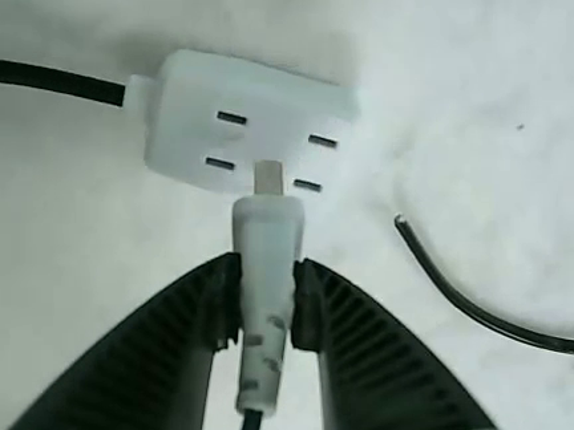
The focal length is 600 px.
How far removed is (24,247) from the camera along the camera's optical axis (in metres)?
0.194

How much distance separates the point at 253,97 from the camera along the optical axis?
15.8 centimetres

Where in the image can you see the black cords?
(497, 323)

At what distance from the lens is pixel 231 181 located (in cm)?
17.1

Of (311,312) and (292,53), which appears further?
(292,53)

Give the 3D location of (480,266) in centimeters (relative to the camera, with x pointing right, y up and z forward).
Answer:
(6.1, -1.6, 19.2)

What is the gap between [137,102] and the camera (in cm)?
16.8

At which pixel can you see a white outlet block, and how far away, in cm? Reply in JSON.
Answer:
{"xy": [241, 121], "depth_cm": 16.2}

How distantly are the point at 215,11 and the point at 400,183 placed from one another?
0.072 meters

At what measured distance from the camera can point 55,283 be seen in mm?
201

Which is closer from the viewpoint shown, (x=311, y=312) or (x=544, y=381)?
(x=311, y=312)

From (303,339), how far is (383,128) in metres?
0.073

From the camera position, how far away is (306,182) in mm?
174

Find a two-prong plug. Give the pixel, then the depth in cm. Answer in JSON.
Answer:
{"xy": [267, 239], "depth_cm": 13.1}

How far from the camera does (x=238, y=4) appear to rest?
154 millimetres

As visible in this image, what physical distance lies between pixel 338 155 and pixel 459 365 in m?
0.094

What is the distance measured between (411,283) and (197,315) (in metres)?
0.102

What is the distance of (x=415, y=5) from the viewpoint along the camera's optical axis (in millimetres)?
153

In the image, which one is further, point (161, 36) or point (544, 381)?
point (544, 381)

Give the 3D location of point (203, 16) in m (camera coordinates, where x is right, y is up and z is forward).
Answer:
(-0.022, 0.052, 0.156)
